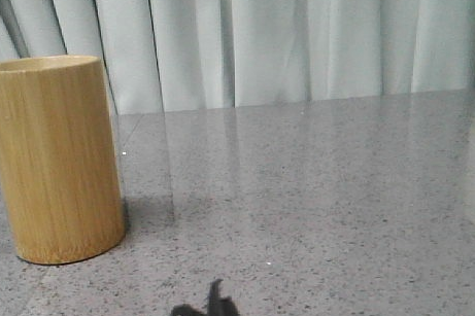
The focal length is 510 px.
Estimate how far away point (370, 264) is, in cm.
31.7
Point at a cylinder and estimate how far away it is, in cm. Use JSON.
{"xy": [46, 111], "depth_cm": 30.9}
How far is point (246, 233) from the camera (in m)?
0.370
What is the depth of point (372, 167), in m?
0.475
